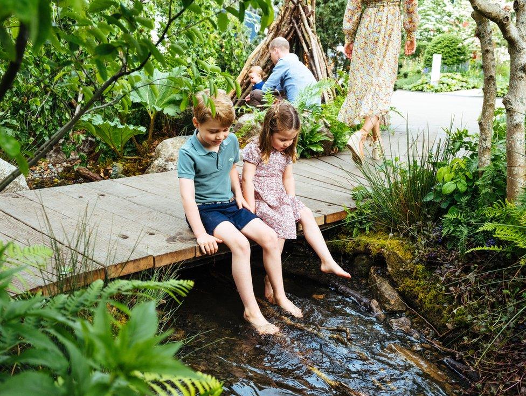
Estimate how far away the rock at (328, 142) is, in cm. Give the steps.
Endpoints: (324, 126), (327, 155)
Real size ≈ 35.9 cm
Size in pixels = √((327 − 324)² + (155 − 126)²) = 29 px
Focal length ≈ 500 px
Depth = focal length × real size ÷ size in pixels = 500 × 35.9 ÷ 29 = 619.0 cm
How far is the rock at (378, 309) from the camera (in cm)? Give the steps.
Endpoints: (371, 299), (383, 320)
Real size ≈ 16.3 cm
Size in pixels = √((383 − 371)² + (320 − 299)²) = 24 px
Depth = focal length × real size ÷ size in pixels = 500 × 16.3 ÷ 24 = 339.6 cm
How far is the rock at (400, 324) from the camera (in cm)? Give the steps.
Endpoints: (390, 323), (411, 324)
Real size ≈ 13.9 cm
Size in pixels = √((411 − 390)² + (324 − 323)²) = 21 px
Depth = focal length × real size ÷ size in pixels = 500 × 13.9 ÷ 21 = 331.0 cm
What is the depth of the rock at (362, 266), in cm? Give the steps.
Endpoints: (362, 253), (362, 277)
Real size ≈ 18.9 cm
Size in pixels = 277 − 253 = 24 px
Depth = focal length × real size ÷ size in pixels = 500 × 18.9 ÷ 24 = 393.8 cm
